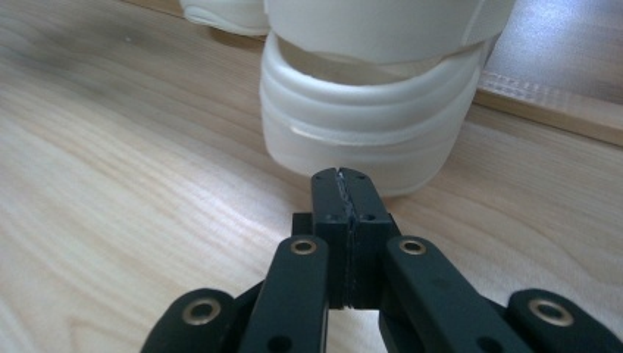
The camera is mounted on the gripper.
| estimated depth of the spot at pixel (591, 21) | 21.6cm |
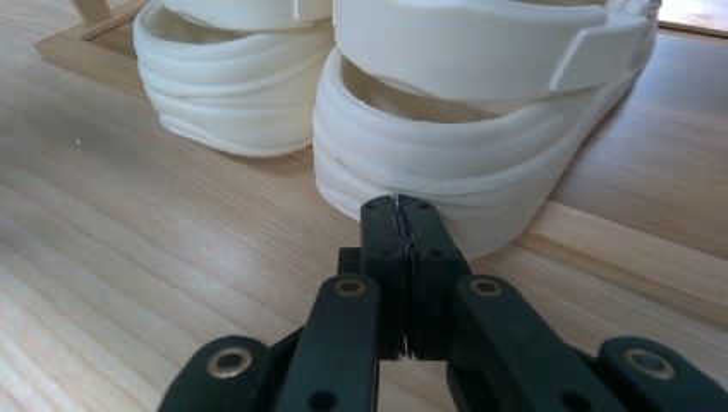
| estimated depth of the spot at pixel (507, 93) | 10.8cm |
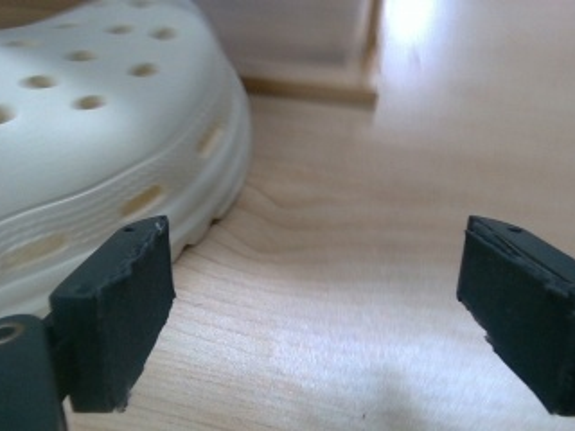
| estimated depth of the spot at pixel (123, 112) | 12.6cm |
